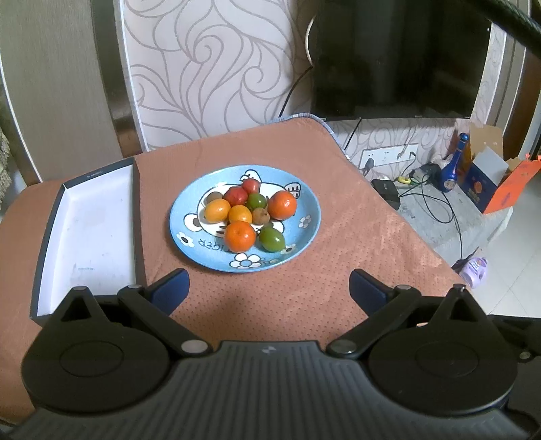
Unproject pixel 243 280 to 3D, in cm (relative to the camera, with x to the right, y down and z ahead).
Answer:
(-3.2, 8.0, 29.1)

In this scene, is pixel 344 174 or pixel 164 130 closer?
pixel 344 174

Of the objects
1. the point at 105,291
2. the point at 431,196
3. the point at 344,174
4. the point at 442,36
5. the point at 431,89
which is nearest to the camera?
the point at 105,291

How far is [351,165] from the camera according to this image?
0.523 m

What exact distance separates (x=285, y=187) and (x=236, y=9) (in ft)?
1.518

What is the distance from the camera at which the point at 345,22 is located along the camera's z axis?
18.77 inches

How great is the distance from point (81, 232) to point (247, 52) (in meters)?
0.548

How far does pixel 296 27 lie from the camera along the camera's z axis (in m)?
0.532

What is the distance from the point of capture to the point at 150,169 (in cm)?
46.6

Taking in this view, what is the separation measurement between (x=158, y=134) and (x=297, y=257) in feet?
1.701

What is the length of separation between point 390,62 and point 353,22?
0.188 m

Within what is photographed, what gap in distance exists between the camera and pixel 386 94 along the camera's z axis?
2.195 feet

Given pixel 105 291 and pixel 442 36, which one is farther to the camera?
pixel 442 36

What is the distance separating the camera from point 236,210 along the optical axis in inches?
13.17

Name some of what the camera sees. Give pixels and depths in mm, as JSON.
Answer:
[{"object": "open box", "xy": [88, 223], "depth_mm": 351}, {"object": "table", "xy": [355, 237], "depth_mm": 340}, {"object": "plate", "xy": [306, 237], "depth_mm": 309}]

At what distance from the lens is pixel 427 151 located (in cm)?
105.7

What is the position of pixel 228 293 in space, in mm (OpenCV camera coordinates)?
(-48, 93, 277)

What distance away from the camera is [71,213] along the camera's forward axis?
1.213ft
